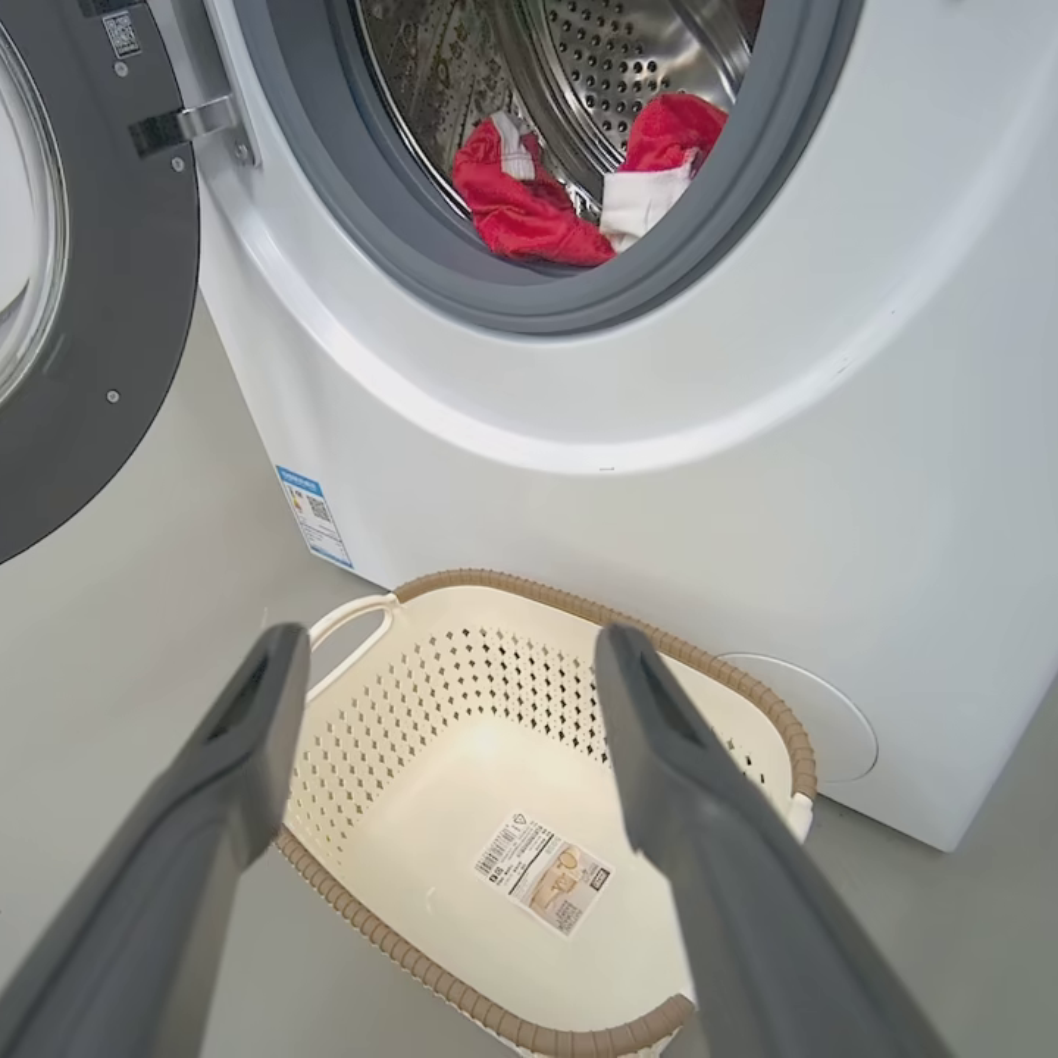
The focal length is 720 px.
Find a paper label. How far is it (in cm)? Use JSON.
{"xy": [542, 872], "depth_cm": 47.0}
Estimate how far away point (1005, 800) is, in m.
0.453
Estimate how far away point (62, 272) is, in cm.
43.6
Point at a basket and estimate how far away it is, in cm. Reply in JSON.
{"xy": [451, 835], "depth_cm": 50.6}
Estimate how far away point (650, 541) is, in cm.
42.2
